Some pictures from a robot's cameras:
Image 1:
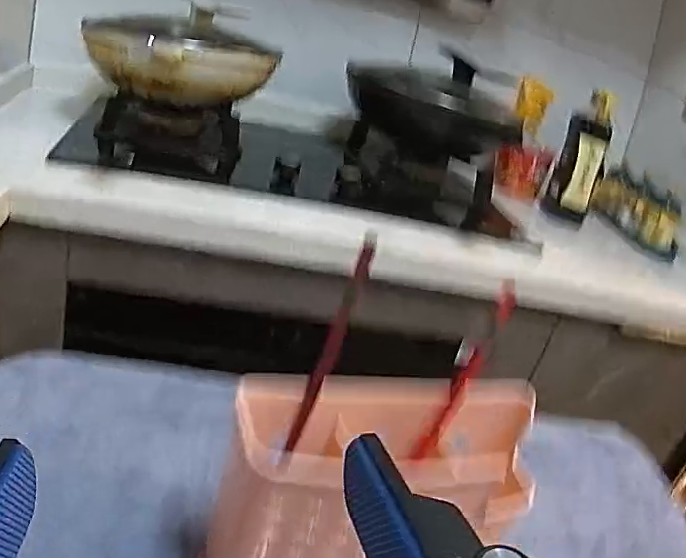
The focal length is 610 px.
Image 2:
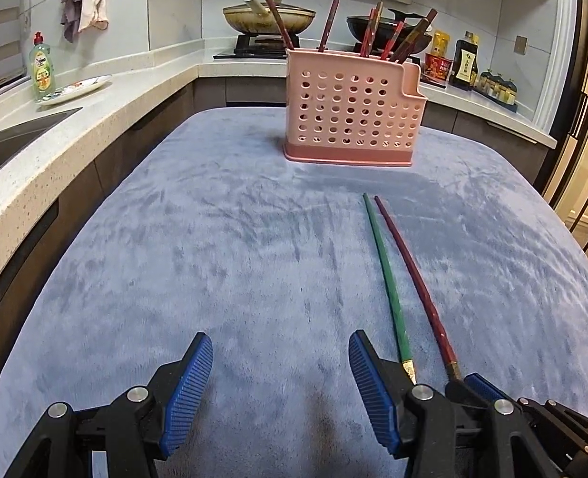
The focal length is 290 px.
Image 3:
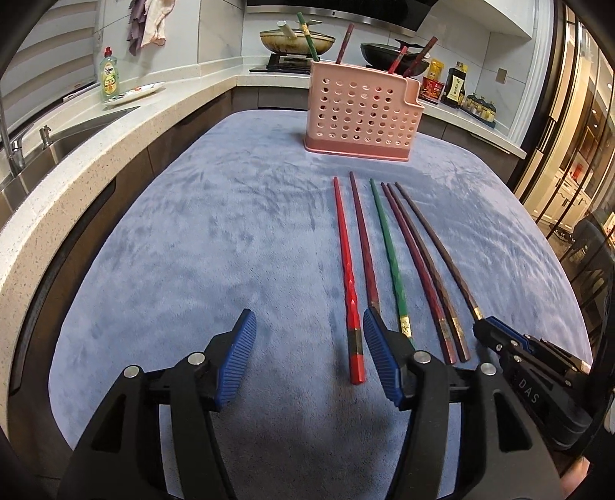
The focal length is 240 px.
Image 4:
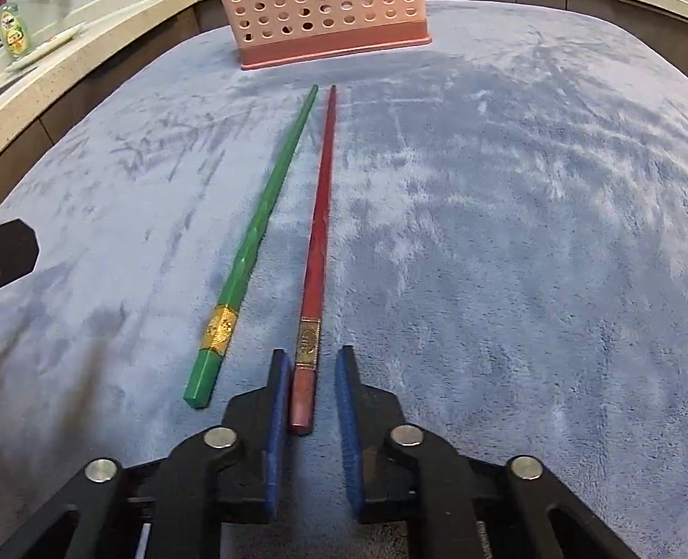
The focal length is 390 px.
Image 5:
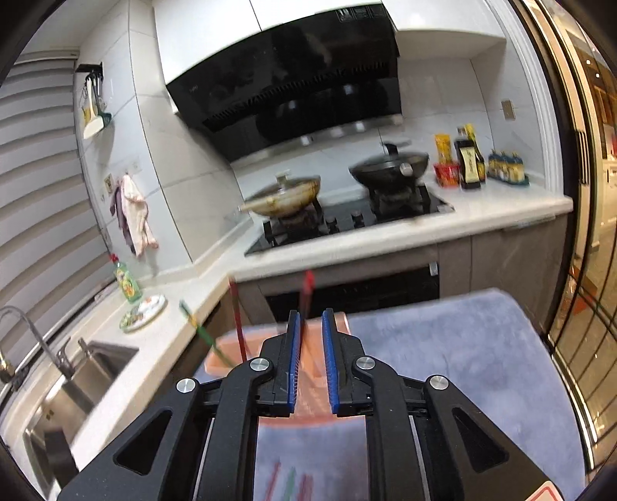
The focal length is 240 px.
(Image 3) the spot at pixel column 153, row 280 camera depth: 0.169 m
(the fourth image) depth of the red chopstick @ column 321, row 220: 0.169 m
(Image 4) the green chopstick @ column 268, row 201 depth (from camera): 0.181 m
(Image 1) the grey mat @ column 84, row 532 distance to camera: 0.344 m
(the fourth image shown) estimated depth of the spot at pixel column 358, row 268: 0.152 m
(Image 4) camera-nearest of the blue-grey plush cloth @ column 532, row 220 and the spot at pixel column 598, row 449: the spot at pixel column 598, row 449
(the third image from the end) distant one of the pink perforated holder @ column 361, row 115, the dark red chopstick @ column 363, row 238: the pink perforated holder
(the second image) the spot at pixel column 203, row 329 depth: 0.183 m
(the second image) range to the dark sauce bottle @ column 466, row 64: 0.887 m
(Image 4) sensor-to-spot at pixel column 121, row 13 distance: 0.538 m
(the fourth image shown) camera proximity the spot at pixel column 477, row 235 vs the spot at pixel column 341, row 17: the spot at pixel column 477, row 235
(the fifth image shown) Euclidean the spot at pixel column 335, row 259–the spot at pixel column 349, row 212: 0.336 m
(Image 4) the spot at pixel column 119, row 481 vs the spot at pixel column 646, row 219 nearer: the spot at pixel column 119, row 481
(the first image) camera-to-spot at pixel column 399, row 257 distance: 0.779 m
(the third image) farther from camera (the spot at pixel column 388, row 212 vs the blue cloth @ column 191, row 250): the spot at pixel column 388, row 212
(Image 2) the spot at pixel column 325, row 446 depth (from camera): 0.132 m
